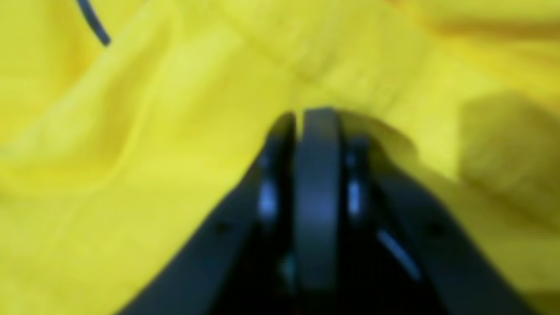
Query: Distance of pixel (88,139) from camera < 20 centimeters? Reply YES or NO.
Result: YES
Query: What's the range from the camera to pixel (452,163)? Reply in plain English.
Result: The depth of pixel (452,163) is 11.3 centimeters.
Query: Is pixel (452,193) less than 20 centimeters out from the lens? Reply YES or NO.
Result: YES
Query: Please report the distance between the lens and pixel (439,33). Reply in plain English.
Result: The distance between the lens and pixel (439,33) is 11.9 centimeters.
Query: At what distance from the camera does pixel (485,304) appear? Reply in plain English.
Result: Measured from the camera, pixel (485,304) is 6.6 centimeters away.
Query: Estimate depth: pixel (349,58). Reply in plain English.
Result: In camera coordinates, pixel (349,58) has a depth of 12.1 centimeters.
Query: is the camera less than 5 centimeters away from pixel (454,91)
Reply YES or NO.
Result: NO
